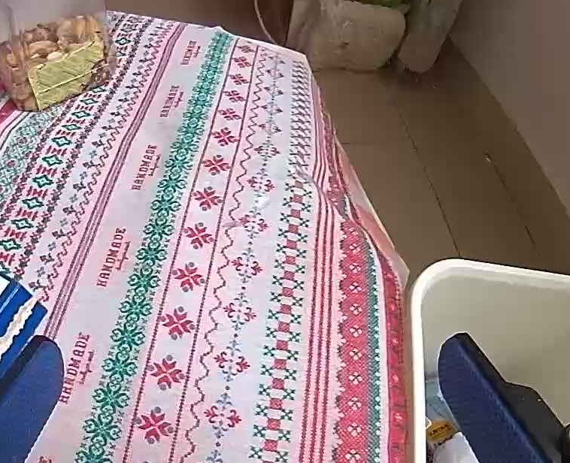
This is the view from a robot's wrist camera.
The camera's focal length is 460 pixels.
Is point (236, 274) or point (191, 38) the nearer one? Point (236, 274)
hey which is further back, point (97, 301) or point (51, 150) Point (51, 150)
Point (534, 334) is it farther from camera than point (249, 407)? True or false? True
What is the depth value of point (256, 222)? 11.2 inches
Estimate the distance that separates point (191, 38) and point (534, 334). 15.9 inches
What is the distance between point (51, 150) and point (97, 301), measured point to point? 4.9 inches
